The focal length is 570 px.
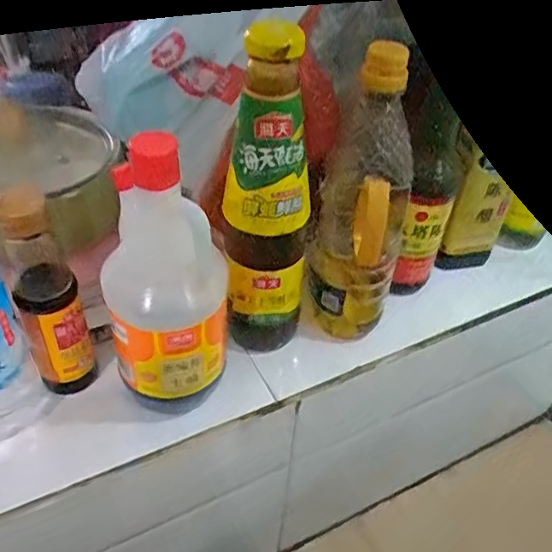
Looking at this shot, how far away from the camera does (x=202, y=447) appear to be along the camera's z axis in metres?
0.47

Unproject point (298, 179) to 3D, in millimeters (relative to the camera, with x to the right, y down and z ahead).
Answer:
(16, -68, 405)

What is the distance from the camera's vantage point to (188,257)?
371mm

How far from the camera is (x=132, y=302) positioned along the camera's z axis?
0.40 m

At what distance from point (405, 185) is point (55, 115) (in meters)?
0.35

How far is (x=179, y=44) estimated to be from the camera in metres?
0.46

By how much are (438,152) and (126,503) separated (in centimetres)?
38.9

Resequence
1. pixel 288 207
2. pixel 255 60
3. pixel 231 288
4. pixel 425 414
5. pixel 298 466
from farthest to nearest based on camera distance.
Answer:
pixel 425 414 → pixel 298 466 → pixel 231 288 → pixel 288 207 → pixel 255 60

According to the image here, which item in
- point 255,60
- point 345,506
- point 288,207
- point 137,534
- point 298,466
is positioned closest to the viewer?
point 255,60

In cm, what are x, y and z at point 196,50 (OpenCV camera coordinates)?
(-6.6, -18.6, 47.3)

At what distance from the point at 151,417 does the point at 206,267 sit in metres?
0.16

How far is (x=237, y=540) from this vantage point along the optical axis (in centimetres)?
61.2

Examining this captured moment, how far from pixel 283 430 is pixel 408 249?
198 mm

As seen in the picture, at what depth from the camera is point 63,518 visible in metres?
0.44

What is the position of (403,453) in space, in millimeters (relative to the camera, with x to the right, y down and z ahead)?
(155, 215, 692)

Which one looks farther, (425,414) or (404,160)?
(425,414)

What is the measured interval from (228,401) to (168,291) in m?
0.17

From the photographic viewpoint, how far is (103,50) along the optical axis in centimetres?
49.0

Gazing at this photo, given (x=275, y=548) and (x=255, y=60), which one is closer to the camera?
(x=255, y=60)

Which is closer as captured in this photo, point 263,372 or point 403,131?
point 403,131

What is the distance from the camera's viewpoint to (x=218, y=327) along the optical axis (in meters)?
0.42

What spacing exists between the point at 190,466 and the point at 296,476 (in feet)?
0.49

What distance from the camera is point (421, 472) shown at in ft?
2.52
